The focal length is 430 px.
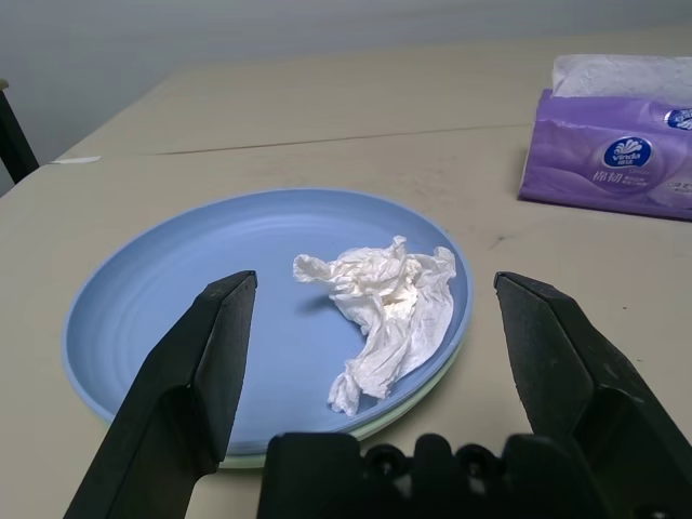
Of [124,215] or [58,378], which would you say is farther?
[124,215]

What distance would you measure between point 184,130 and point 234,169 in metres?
0.182

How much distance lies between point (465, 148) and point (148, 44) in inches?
53.91

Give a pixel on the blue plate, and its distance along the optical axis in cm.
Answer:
(163,302), 23.3 cm

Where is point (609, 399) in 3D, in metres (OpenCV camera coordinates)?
(0.047, 0.025, 0.075)

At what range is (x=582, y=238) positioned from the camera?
0.910ft

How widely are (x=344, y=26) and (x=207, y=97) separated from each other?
880mm

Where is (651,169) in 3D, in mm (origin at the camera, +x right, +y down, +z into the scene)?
(199, -60, 273)

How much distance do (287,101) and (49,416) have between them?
54.7cm

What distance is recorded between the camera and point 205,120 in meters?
0.587

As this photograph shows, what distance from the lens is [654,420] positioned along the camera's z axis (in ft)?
0.227

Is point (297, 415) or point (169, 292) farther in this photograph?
point (169, 292)

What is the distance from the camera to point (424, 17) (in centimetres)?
138.2

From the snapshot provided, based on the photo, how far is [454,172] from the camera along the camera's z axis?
1.241ft

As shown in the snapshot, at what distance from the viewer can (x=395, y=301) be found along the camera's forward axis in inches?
7.60

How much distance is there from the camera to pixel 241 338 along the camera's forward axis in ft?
0.355

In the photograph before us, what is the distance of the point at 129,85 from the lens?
57.11 inches

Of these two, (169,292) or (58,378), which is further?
(169,292)
